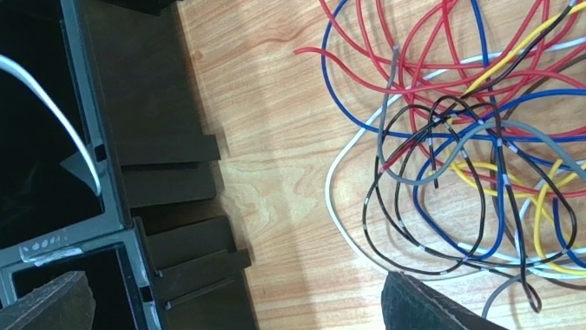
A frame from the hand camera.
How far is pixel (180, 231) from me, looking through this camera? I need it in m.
Maybe 0.270 metres.

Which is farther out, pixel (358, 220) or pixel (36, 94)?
Probably pixel (36, 94).

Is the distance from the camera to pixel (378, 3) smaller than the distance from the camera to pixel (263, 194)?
yes

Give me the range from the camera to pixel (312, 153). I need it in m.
It's roughly 0.280 metres from the lens.

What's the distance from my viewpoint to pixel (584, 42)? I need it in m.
0.218 metres, roughly.

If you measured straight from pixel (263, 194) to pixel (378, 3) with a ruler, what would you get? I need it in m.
0.109 metres or so.

